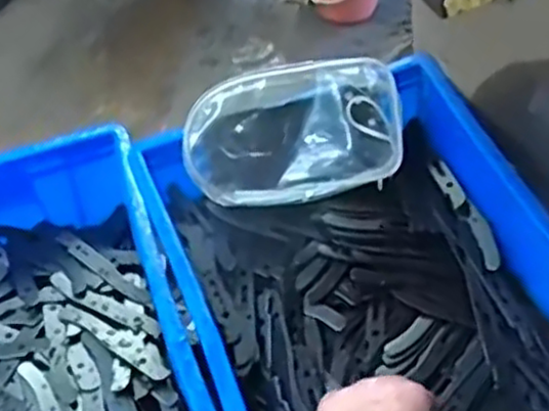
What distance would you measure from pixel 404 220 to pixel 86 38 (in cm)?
171.9

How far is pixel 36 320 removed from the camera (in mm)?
628

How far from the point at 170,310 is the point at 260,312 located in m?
0.089

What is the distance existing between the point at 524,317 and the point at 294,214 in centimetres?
22.2

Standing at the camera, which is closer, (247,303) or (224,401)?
(224,401)

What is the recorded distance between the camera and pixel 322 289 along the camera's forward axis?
639 mm

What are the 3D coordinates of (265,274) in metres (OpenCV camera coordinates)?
(-0.008, 0.062, 0.642)

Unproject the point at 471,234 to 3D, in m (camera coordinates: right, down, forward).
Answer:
(0.176, 0.026, 0.642)

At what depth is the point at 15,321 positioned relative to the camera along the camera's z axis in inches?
24.76

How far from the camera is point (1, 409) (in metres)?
0.564

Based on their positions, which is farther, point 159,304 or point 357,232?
point 357,232

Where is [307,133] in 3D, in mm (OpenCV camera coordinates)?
(29, -64, 639)

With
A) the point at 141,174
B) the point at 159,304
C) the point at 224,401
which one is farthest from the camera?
the point at 141,174

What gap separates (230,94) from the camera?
2.095 ft

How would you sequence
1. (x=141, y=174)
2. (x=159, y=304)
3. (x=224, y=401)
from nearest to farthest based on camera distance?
1. (x=224, y=401)
2. (x=159, y=304)
3. (x=141, y=174)

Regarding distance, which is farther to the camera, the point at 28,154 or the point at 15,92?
the point at 15,92

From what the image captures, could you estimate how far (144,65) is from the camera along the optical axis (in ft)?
7.308

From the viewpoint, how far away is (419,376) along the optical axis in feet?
1.943

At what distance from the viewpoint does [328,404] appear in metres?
0.501

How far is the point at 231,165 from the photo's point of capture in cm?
63.7

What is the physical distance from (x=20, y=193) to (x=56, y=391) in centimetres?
21.1

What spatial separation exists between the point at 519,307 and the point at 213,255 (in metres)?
0.270

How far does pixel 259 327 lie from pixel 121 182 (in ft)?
0.776
